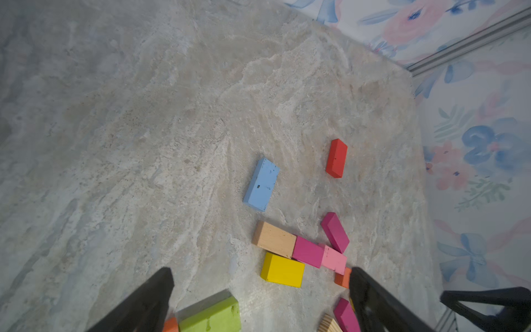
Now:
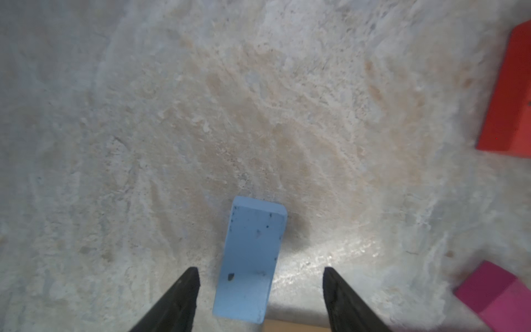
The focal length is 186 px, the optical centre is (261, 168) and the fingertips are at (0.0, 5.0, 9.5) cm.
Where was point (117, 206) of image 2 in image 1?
[211, 146]
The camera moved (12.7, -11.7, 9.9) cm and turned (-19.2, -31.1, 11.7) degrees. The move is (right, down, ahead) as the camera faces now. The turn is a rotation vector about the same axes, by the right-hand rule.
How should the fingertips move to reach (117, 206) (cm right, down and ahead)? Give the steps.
In image 1: (211, 146)
Lens distortion: small
With the camera's turn undone = (211, 146) rotated by (19.2, 31.1, -11.7) degrees = (304, 78)
Shift in x = 304 - 117 = 187 px
Pixels from centre = 304 - 261 = 43 px
Depth = (focal length · move right - pixels from centre · move ahead) / shift = (186 · 12.7 - 43 · 9.9) / 187 = (2362.2 - 425.7) / 187 = 1936.5 / 187 = 10.4 cm
Right of the camera ≈ -8.1 cm
Down from the camera ≈ 1.9 cm
Offset = (right, down, depth) - fingertips = (-8.1, 1.9, 10.4) - (0.0, 5.0, 9.5) = (-8.1, -3.1, 0.9) cm
Is that point where the fingertips would close? no
